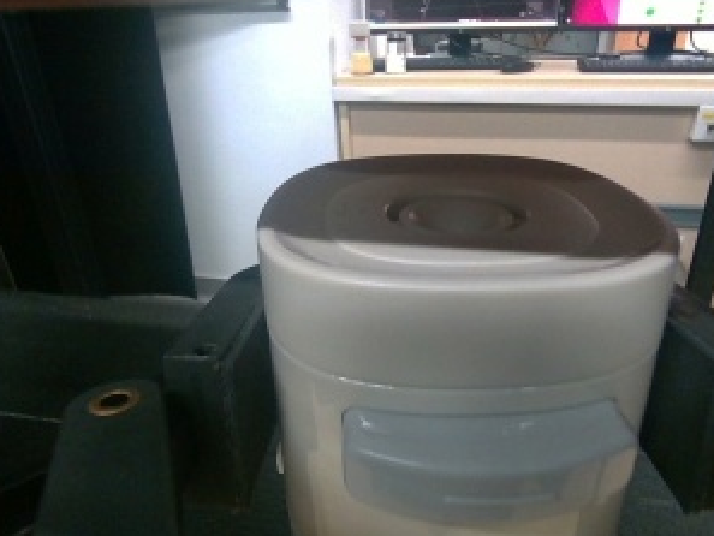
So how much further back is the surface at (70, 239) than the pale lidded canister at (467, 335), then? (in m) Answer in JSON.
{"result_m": 1.45}

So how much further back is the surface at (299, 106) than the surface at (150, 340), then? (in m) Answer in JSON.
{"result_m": 1.16}

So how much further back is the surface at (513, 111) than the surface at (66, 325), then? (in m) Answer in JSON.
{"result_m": 1.00}

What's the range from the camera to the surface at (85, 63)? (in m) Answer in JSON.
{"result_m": 1.33}

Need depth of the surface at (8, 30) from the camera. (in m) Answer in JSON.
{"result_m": 1.25}

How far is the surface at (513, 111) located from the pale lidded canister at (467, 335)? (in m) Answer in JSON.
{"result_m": 1.37}

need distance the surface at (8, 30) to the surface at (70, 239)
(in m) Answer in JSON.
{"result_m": 0.53}

